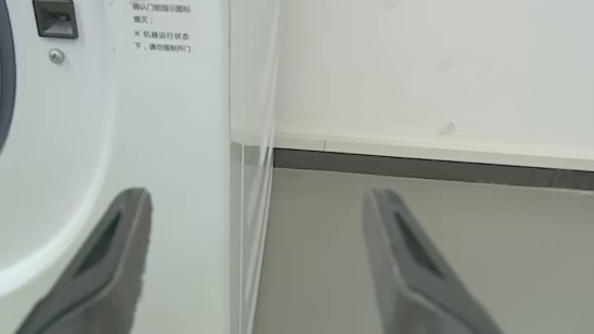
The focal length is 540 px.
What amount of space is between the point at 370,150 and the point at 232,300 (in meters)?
0.644

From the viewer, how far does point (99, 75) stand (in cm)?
30.3

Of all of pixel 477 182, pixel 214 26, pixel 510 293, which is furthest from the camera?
pixel 477 182

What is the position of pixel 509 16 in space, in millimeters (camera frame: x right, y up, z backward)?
(324, 231, -852)

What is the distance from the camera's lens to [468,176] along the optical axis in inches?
40.03

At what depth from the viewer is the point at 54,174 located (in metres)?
0.349

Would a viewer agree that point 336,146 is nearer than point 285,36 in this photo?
No

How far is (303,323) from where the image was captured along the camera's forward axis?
735 mm

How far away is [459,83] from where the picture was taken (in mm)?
919

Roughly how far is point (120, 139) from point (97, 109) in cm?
2.6

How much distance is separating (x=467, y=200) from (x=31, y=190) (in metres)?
0.797

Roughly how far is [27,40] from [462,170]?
853 mm

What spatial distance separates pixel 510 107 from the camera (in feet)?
3.075

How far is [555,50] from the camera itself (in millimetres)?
874

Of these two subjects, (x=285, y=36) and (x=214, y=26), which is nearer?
(x=214, y=26)

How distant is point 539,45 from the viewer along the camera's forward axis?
2.860ft

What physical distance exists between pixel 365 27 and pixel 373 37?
0.022 meters

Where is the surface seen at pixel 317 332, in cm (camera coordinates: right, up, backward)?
(2.6, -22.3, -72.4)

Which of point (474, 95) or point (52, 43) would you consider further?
point (474, 95)

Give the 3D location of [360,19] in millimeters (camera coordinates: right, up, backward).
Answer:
(100, 238, -872)

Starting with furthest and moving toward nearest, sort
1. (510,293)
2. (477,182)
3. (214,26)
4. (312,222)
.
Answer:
(477,182)
(312,222)
(510,293)
(214,26)

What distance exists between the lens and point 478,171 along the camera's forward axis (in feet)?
3.314

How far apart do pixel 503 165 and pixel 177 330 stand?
76.0 cm
